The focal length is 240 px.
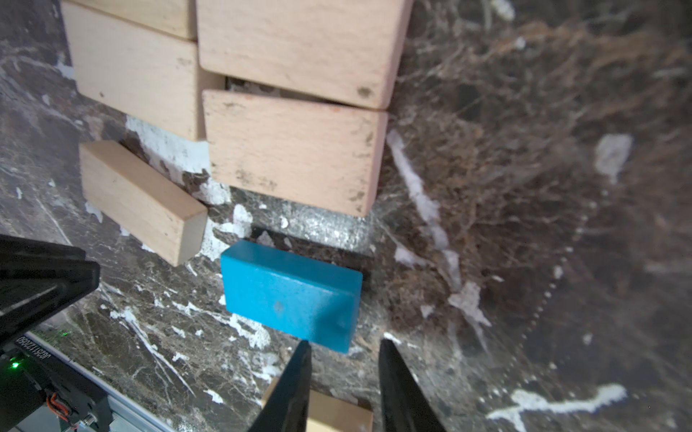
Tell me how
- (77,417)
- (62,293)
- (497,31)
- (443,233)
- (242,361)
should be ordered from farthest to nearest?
(77,417)
(242,361)
(62,293)
(443,233)
(497,31)

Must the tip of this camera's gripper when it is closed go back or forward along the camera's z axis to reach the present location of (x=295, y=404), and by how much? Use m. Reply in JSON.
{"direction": "back", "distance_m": 0.028}

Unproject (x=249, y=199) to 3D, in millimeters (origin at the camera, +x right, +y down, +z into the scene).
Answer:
(-42, -7, 108)

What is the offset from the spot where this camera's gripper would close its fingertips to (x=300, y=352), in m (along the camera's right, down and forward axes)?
(-0.016, -0.006, -0.010)

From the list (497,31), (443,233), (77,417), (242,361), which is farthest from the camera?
(77,417)

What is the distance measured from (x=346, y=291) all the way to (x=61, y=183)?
193mm

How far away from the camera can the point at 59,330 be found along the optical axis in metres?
0.235

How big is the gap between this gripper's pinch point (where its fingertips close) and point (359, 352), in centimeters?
2.6

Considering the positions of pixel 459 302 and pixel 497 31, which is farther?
pixel 459 302

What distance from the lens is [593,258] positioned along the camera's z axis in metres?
0.073

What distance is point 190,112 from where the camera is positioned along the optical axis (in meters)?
0.084

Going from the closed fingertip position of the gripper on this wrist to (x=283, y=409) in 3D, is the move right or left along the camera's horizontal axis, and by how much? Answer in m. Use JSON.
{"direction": "left", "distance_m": 0.016}

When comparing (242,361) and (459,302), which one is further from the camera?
(242,361)

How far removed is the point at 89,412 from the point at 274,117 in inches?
14.88

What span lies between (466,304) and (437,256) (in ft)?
0.069

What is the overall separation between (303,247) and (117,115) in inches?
4.31

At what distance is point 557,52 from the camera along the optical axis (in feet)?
0.199

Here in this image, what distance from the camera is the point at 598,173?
6.6cm

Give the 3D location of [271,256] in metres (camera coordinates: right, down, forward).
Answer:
(-0.031, 0.016, 0.104)

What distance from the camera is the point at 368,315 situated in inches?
4.25

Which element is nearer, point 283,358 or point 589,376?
point 589,376

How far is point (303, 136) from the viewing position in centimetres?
7.3

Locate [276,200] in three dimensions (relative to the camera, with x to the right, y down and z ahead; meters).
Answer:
(-0.028, -0.007, 0.103)

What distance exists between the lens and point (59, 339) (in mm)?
243

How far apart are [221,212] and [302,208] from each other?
45mm

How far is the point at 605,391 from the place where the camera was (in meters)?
0.086

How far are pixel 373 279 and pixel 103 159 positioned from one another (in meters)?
0.131
